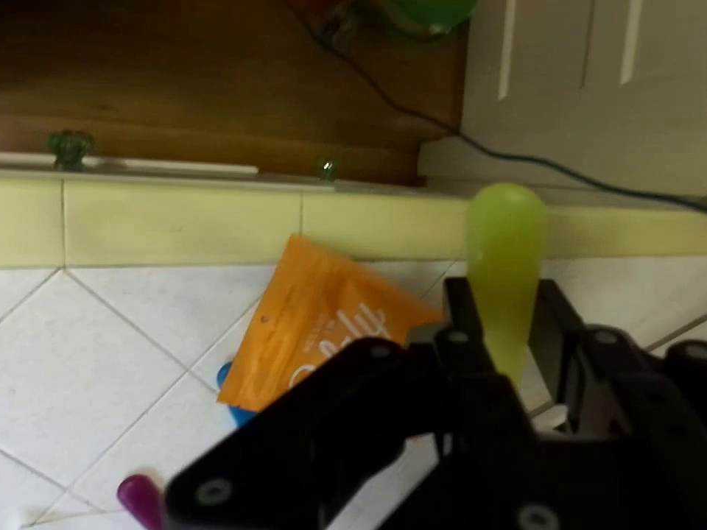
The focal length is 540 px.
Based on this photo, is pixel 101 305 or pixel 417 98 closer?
pixel 101 305

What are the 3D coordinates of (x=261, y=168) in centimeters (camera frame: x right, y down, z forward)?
(-20.1, -21.5, 122.2)

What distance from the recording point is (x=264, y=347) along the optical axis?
409mm

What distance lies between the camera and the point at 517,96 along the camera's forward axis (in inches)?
48.46

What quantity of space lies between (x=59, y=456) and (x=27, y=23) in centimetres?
93.2

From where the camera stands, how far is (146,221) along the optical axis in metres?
0.367

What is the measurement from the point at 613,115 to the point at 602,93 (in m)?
0.057

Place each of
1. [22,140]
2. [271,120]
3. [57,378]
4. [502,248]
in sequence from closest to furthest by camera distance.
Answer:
[502,248]
[57,378]
[22,140]
[271,120]

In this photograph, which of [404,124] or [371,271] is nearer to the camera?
[371,271]

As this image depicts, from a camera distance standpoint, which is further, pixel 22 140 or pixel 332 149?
pixel 332 149

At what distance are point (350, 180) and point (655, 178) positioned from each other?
0.672 metres

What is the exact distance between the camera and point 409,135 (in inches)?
53.58

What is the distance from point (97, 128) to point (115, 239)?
84.0 cm

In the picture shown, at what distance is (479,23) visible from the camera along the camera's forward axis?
1362 mm

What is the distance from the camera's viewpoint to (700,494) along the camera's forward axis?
0.070 meters

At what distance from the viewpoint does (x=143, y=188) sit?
36.3 centimetres

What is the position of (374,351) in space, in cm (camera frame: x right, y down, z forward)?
(0.5, 2.0, 12.2)

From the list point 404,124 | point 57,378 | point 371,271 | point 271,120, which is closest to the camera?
point 57,378

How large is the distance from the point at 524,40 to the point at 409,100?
11.91 inches

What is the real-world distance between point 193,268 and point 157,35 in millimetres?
885

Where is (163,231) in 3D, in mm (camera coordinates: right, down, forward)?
(-126, -22, 372)

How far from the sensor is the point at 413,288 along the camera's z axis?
1.523 feet

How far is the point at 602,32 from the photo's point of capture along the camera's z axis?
1.028m
